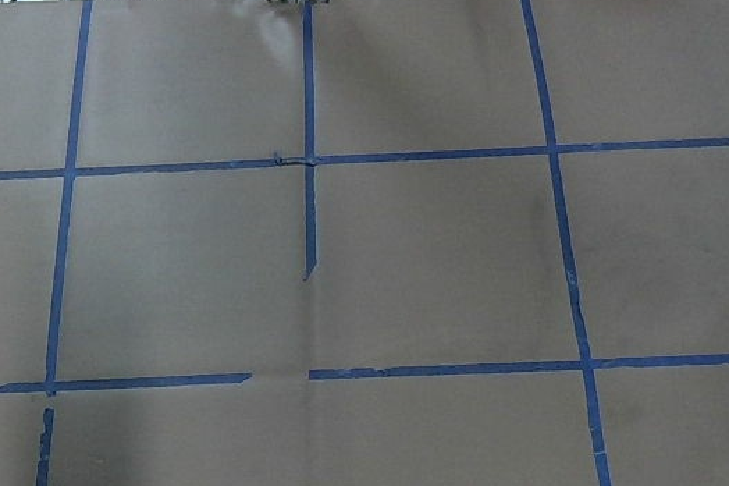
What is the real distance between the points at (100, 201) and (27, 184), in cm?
8.2
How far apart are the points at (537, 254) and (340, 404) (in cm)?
24.5
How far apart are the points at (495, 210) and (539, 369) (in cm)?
17.4
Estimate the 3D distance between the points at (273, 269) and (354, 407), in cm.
16.4
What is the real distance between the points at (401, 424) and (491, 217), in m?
0.234
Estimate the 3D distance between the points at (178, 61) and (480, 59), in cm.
32.2
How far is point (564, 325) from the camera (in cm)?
89.3
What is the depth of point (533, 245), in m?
0.930
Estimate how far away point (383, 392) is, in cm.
87.1
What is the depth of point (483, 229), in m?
0.941
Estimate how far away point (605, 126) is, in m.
0.980
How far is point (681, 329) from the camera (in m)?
0.883
